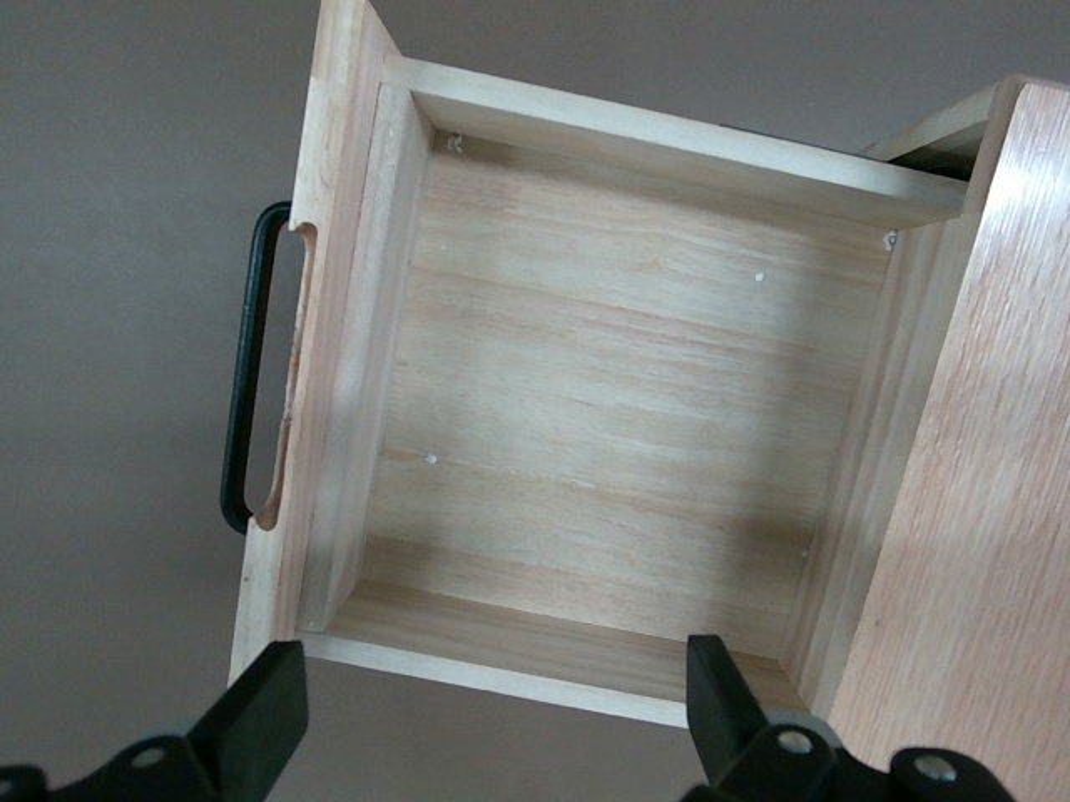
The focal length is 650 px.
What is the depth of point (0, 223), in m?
0.560
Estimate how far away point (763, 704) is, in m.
0.341
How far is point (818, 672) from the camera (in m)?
0.297
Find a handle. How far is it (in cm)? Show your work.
Position in the image: (273, 218)
Edge pixels: (232, 527), (273, 204)
Apparent size = sqrt((273 - 232)^2 + (527 - 204)^2) = 326 px
Real size: about 15.9 cm
Distance from the camera = focal length * real size / apparent size = 650 * 15.9 / 326 = 31.7 cm
